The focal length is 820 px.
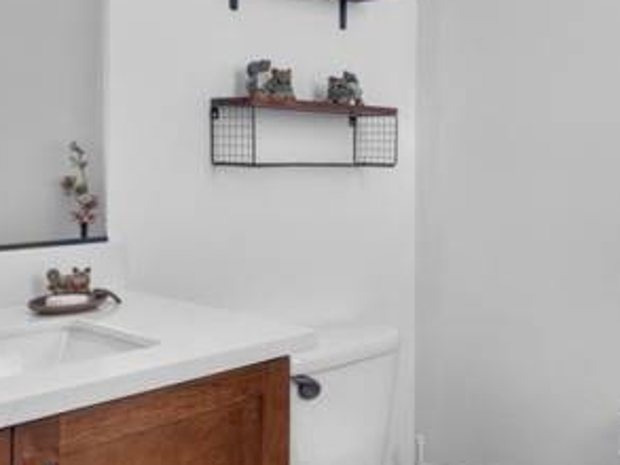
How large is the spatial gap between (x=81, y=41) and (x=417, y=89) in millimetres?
1000

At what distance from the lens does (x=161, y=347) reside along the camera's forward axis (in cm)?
138

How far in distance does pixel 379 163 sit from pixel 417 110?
0.77 feet

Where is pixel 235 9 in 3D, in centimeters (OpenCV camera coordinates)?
(-17, -55, 204)

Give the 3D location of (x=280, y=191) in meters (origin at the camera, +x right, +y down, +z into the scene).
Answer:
(-0.06, -0.11, 2.18)

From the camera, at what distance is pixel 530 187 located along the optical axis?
2174 mm

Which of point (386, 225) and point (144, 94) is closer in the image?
point (144, 94)

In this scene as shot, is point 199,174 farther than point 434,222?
No

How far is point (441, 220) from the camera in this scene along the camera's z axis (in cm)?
242

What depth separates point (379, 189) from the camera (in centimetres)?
240

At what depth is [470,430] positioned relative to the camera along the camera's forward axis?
240 centimetres

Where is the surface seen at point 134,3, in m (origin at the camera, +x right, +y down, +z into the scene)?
(-0.37, -0.51, 1.88)

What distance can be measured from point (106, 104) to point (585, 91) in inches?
45.0

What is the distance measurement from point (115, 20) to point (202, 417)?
94cm

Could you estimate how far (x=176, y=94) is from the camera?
1.96 metres

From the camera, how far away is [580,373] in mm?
2111

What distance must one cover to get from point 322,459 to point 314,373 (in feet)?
0.63

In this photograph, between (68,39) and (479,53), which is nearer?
(68,39)

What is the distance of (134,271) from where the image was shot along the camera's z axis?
6.37ft

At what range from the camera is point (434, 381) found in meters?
2.50

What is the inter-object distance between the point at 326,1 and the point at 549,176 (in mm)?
773
